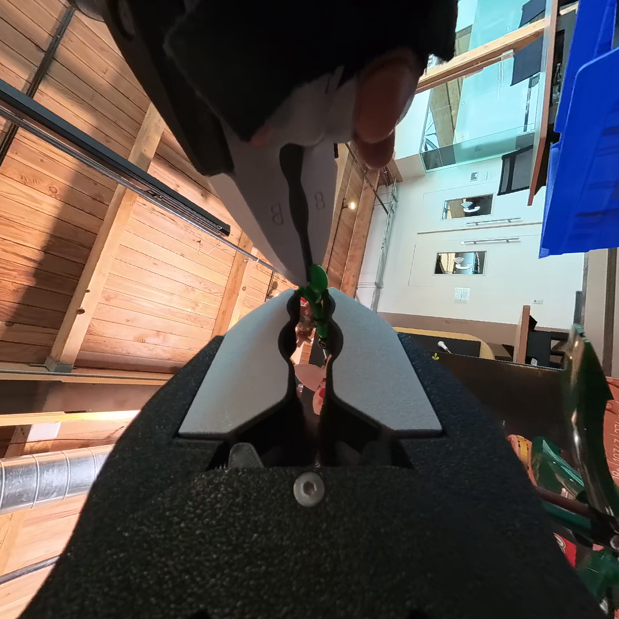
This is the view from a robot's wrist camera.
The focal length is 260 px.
the spot at pixel column 215, row 219 camera range (meters):
2.37
closer: the spot at pixel column 132, row 36 or the spot at pixel column 463, row 221:
spot at pixel column 132, row 36
the spot at pixel column 118, row 604 → the spot at pixel column 132, row 36 length (meters):
0.11
